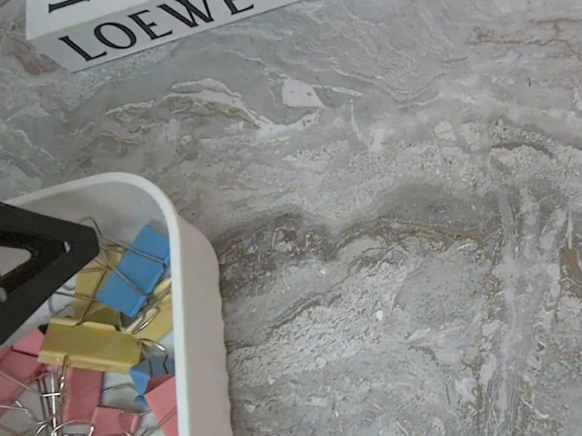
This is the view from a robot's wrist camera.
Q: The spot at 408,129 and the spot at 528,209: which one is nearer to the camera?
A: the spot at 528,209
Q: The spot at 57,66 and the spot at 207,218: which one is nearer to the camera?
A: the spot at 207,218
Q: The spot at 292,207 and the spot at 561,193: which one is nearer to the camera?
A: the spot at 561,193
Q: Give me the depth of the spot at 124,229. Roughly is fine. Say it as you would aloud.
A: three hundred seventy-four millimetres
